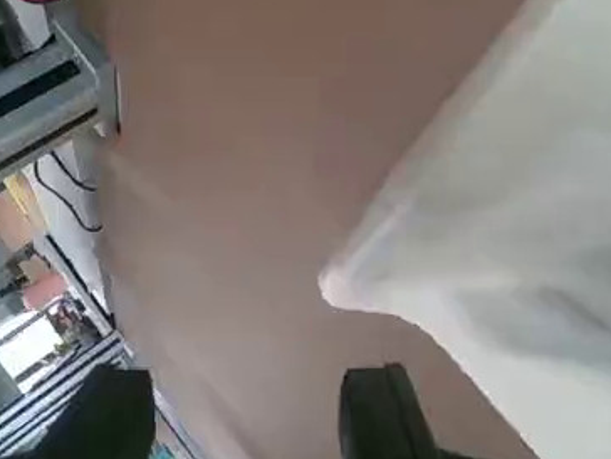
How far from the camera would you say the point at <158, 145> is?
About 33 centimeters from the camera.
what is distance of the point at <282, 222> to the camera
Approximately 26 centimeters.
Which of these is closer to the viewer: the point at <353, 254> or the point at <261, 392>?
Should be the point at <353, 254>.
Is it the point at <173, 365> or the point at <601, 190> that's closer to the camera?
The point at <601, 190>, I think.
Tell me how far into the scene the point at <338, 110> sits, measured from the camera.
17 centimeters or so.
